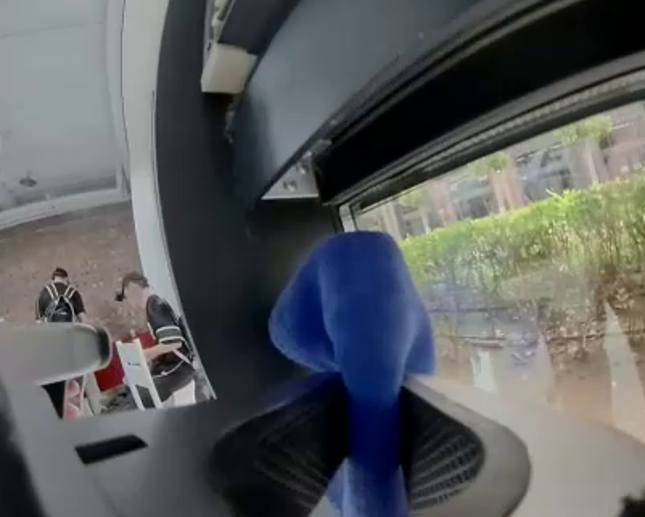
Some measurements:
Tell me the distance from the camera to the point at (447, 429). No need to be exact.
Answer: 6 centimeters
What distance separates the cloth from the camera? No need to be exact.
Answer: 10 centimeters
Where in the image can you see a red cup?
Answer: no red cup in view
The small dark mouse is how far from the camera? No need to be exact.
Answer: small dark mouse not found
